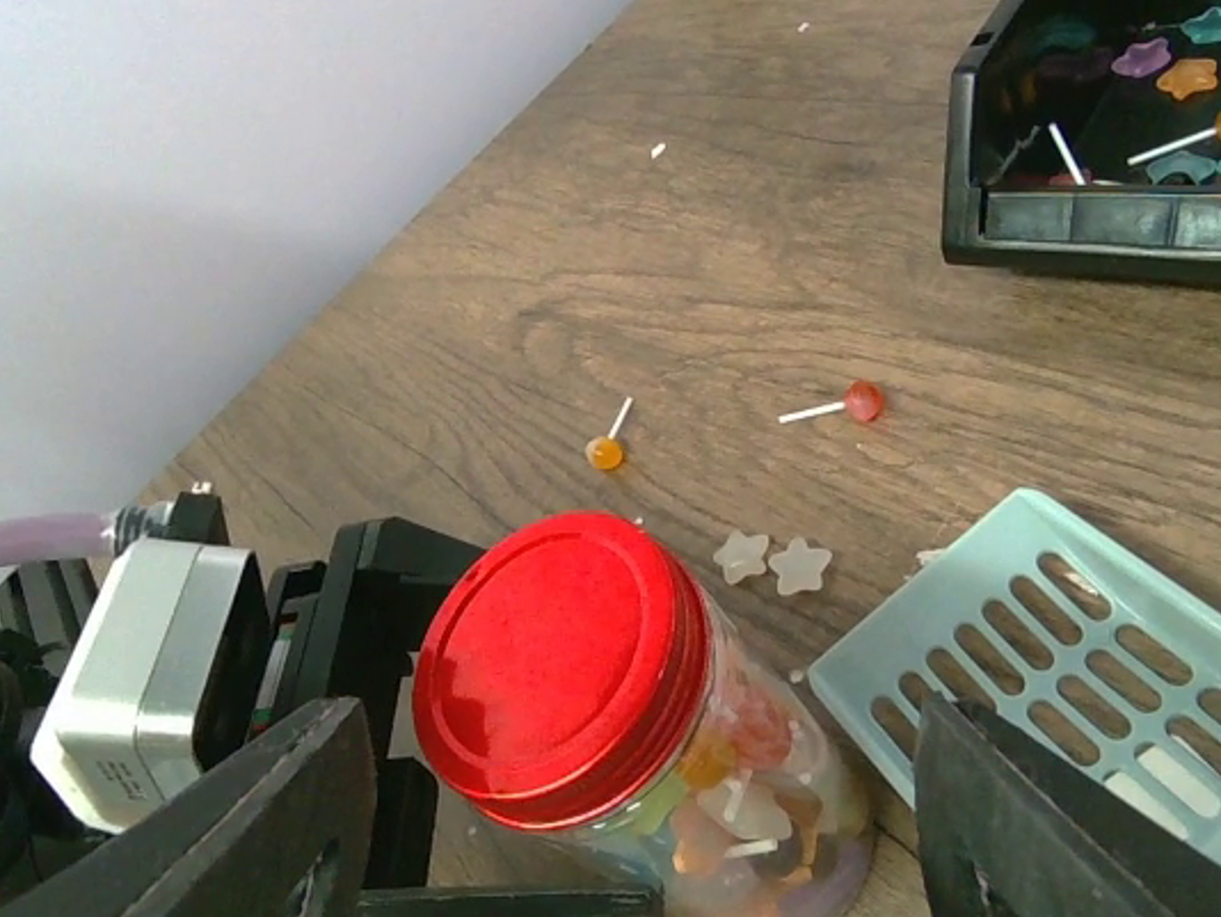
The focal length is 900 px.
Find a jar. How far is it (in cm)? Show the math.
Location: (593, 705)
Edges: (555, 842), (748, 650)
Size in pixels = sqrt((748 - 555)^2 + (842 - 650)^2) = 272 px
Physical size ≈ 5.4 cm
Depth = focal length * physical size / size in pixels = 900 * 5.4 / 272 = 17.9 cm
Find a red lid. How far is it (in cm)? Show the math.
Location: (563, 662)
Edges: (455, 791), (669, 555)
Size in pixels = sqrt((669 - 455)^2 + (791 - 555)^2) = 319 px
Physical size ≈ 6.0 cm
Depth = focal length * physical size / size in pixels = 900 * 6.0 / 319 = 16.9 cm
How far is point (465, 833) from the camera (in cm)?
31.0
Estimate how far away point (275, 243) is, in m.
0.67
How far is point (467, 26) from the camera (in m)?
0.71
